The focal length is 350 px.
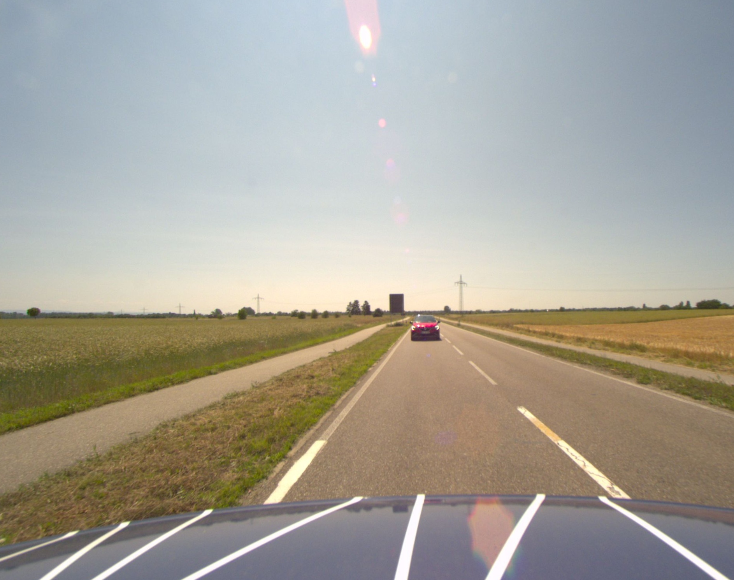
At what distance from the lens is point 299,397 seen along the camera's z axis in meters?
7.59

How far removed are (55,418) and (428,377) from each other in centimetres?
793

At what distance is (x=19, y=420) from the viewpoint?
26.4ft

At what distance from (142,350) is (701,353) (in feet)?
71.2

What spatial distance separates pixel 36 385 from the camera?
31.8ft

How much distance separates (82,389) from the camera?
10382mm

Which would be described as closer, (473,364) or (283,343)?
(473,364)

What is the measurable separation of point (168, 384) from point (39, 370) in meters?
2.79

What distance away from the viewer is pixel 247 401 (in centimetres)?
795

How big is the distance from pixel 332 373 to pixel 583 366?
751cm

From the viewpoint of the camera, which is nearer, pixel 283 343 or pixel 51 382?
pixel 51 382

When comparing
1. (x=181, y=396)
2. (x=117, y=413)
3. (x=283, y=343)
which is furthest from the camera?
(x=283, y=343)

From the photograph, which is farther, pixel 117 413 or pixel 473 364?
pixel 473 364

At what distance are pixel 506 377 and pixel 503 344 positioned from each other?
10.0 metres

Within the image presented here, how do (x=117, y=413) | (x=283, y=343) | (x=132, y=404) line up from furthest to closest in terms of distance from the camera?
(x=283, y=343), (x=132, y=404), (x=117, y=413)

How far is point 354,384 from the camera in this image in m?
8.65

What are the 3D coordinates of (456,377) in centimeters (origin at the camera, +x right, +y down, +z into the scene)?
(239, 227, 890)

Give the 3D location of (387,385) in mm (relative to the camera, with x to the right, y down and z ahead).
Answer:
(550, 2296, 8395)

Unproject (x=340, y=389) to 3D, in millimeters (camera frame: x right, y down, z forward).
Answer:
(-536, 2266, 8142)

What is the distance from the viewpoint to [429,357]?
13.3 m

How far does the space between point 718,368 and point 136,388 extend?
19.1m

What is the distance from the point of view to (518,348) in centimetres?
1580

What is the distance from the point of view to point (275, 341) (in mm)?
22878
